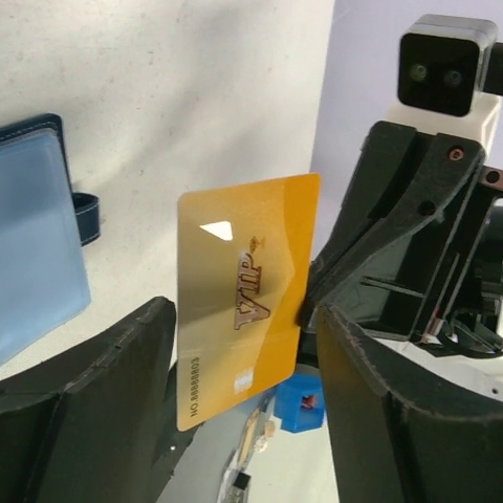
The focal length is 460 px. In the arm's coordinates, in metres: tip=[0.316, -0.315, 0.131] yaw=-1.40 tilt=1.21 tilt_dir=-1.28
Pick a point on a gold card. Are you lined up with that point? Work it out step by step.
Gold card: pixel (244, 294)
Going straight down, the gripper lands at: (242, 308)
Offset right in the picture ≈ 0.002 m
Offset up in the picture ≈ 0.005 m
Picture right, in the arm's axes = (cos(yaw), sin(yaw)) = (cos(-1.40), sin(-1.40)) = (0.170, -0.985)
Picture up, in the arm's axes = (-sin(yaw), cos(yaw)) = (0.985, 0.170)
Move = offset right × picture right + offset up × picture up = 0.002 × (0.170, -0.985) + 0.005 × (0.985, 0.170) = (0.005, -0.001) m
Goal = tip + move = (0.316, -0.315) + (0.005, -0.001) = (0.321, -0.316) m
Distance to move = √(0.005² + (-0.001)²) = 0.005 m
Lined up (within 0.02 m)? 0.005 < 0.02, so yes
